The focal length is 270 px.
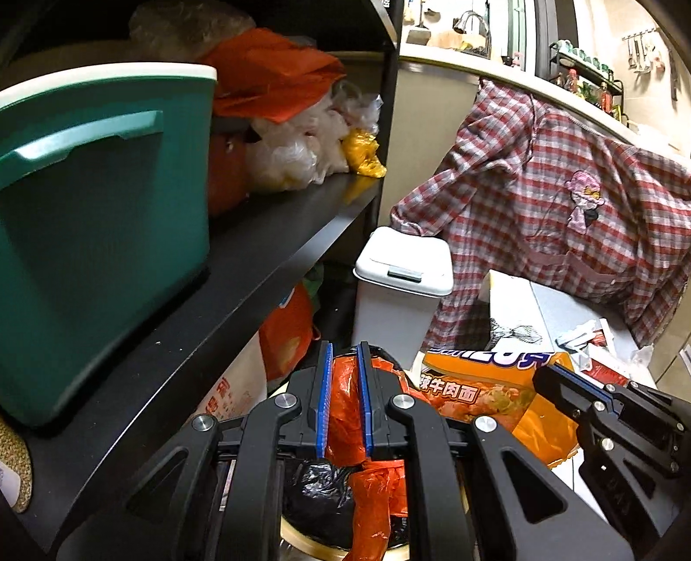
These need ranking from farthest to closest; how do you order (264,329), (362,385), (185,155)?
(264,329)
(185,155)
(362,385)

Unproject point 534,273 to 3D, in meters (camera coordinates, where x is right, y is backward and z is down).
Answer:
(0.497, -0.580, -0.018)

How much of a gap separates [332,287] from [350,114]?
0.482 metres

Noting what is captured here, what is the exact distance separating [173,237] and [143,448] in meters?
0.133

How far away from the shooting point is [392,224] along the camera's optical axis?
2.164ft

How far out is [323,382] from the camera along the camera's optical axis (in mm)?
90

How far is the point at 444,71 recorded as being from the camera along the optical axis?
0.468 metres

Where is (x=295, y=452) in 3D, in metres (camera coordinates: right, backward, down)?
(-0.015, -0.065, 0.049)

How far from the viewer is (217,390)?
0.827 feet

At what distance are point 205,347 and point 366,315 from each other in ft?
1.440

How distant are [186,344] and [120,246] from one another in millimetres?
72

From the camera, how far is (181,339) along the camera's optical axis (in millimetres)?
146

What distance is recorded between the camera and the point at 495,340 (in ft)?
1.353

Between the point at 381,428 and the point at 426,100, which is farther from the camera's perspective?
the point at 426,100

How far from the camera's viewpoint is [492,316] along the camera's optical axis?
46.0 cm

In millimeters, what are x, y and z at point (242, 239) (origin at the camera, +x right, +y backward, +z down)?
(-109, -269, -44)

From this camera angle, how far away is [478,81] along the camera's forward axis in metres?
0.452

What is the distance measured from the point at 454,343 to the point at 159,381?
767mm

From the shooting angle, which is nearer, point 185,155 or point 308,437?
point 308,437

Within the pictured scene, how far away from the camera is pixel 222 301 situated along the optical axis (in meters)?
0.182

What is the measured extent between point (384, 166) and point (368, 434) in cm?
64.6

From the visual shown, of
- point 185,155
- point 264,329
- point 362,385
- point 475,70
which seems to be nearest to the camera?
point 362,385

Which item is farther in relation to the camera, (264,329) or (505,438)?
(264,329)
